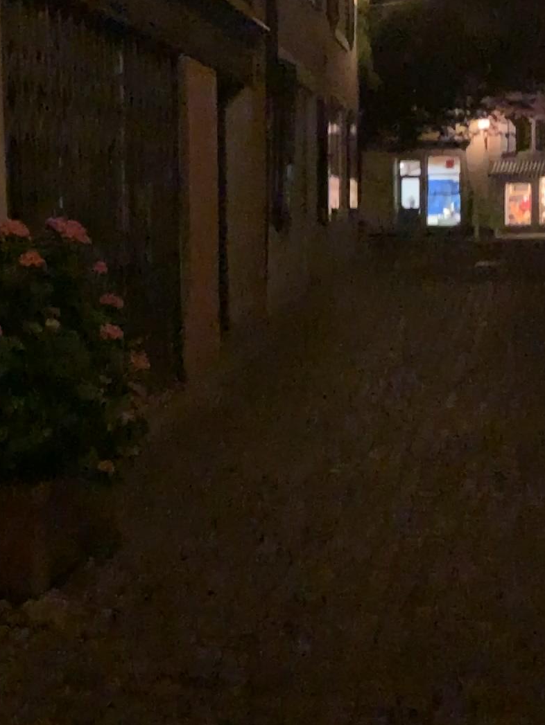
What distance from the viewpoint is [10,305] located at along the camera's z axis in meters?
3.84

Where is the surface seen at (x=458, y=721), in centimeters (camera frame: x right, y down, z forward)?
(49, 94, 304)

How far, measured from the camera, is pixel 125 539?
439 cm

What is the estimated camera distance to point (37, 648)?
348 centimetres

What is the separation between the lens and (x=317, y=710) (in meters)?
3.12

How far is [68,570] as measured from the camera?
403cm

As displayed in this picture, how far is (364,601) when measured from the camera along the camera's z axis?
150 inches

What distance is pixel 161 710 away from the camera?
3.12 m

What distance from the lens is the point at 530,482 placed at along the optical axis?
4.98m

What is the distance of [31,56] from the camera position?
15.3ft
